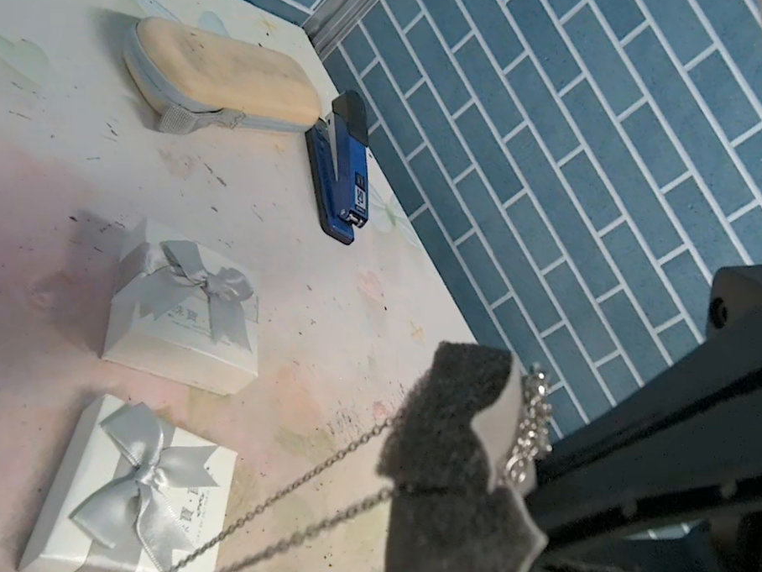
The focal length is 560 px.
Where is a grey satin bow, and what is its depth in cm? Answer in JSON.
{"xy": [180, 278], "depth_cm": 31.0}
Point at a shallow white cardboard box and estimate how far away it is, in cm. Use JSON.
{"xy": [164, 344], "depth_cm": 29.0}
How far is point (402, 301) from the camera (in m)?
0.573
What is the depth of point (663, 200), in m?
0.635
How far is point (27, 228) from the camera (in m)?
0.291
